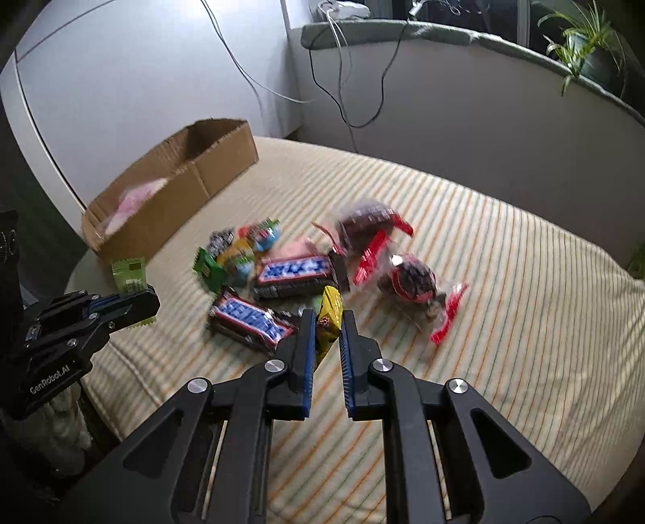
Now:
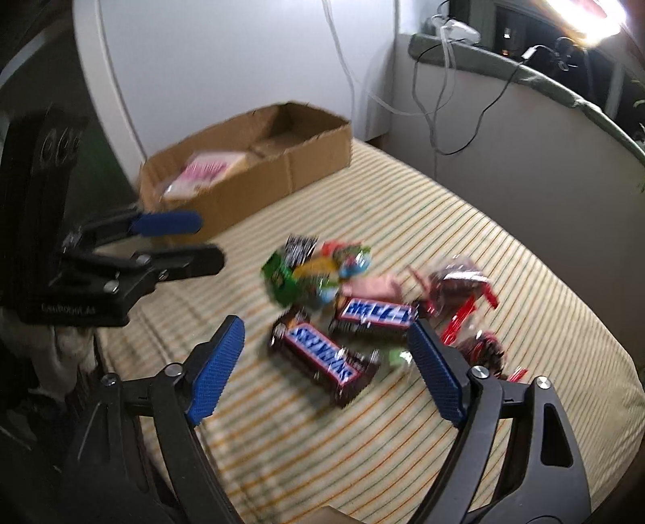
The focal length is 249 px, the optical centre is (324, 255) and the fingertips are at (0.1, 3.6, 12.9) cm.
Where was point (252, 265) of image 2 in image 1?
[186, 267]
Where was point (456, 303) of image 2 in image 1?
[366, 240]
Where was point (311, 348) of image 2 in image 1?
[239, 316]
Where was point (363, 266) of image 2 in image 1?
[276, 236]
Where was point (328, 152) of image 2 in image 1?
[233, 153]
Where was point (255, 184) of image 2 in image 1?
[174, 199]
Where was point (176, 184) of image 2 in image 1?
[114, 220]
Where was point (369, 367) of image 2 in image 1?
[299, 321]
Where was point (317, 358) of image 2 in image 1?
[246, 324]
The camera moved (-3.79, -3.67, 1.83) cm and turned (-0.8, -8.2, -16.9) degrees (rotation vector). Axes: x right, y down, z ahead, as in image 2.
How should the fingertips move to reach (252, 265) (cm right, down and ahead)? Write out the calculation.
Same point in image 1: (186, 267)
Lens distortion: too large to triangulate
Depth by eye ≈ 22.6 cm
Right of the camera ≈ -6.7 cm
Down from the camera ≈ 1.0 cm
Offset = (right, down, depth) - fingertips = (-6.7, 1.0, 22.6) - (0.1, 3.6, 12.9) = (-6.8, -2.6, 9.7) cm
Between the fingers? no
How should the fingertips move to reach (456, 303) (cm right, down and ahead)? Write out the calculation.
Same point in image 1: (366, 240)
Lens distortion: too large to triangulate
Depth by eye ≈ 16.8 cm
Right of the camera ≈ 10.1 cm
Down from the camera ≈ 3.7 cm
Offset = (right, down, depth) - fingertips = (10.1, 3.7, 16.8) - (0.1, 3.6, 12.9) = (10.0, 0.1, 3.9) cm
Between the fingers? no
